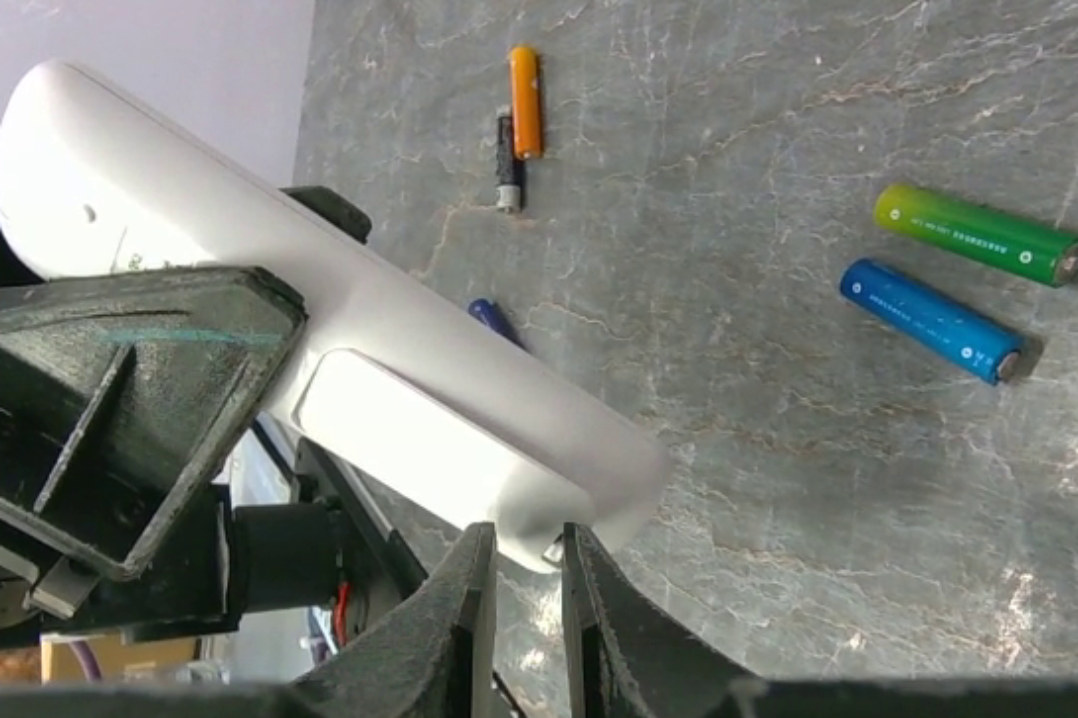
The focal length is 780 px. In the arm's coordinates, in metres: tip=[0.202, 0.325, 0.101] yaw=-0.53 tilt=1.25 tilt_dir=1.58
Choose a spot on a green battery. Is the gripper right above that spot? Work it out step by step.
Green battery: at (1029, 250)
Spot straight below the gripper: (544, 538)
Offset right in the picture ≈ 0.058 m
Offset up in the picture ≈ 0.055 m
Picture right, in the arm's axes = (cos(yaw), sin(yaw)) = (cos(-0.53), sin(-0.53)) = (0.863, -0.506)
Picture up, in the arm's axes = (-sin(yaw), cos(yaw)) = (0.506, 0.863)
Move = offset right · picture right + offset up · picture up = 0.058 · (0.863, -0.506) + 0.055 · (0.506, 0.863) = (0.078, 0.018) m
Goal = tip + move = (0.202, 0.325) + (0.078, 0.018) = (0.280, 0.343) m
Distance to move = √(0.078² + 0.018²) = 0.080 m
Lined up (within 0.02 m)? 0.080 ≥ 0.02, so no
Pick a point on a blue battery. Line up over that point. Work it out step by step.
Blue battery: at (916, 309)
Spot straight below the gripper: (544, 538)
Offset right in the picture ≈ 0.035 m
Offset up in the picture ≈ 0.049 m
Picture right, in the arm's axes = (cos(yaw), sin(yaw)) = (cos(-0.53), sin(-0.53)) = (0.863, -0.506)
Picture up, in the arm's axes = (-sin(yaw), cos(yaw)) = (0.506, 0.863)
Move = offset right · picture right + offset up · picture up = 0.035 · (0.863, -0.506) + 0.049 · (0.506, 0.863) = (0.055, 0.025) m
Goal = tip + move = (0.202, 0.325) + (0.055, 0.025) = (0.257, 0.350) m
Distance to move = √(0.055² + 0.025²) = 0.060 m
Lined up before moving (within 0.02 m)? 0.060 ≥ 0.02, so no
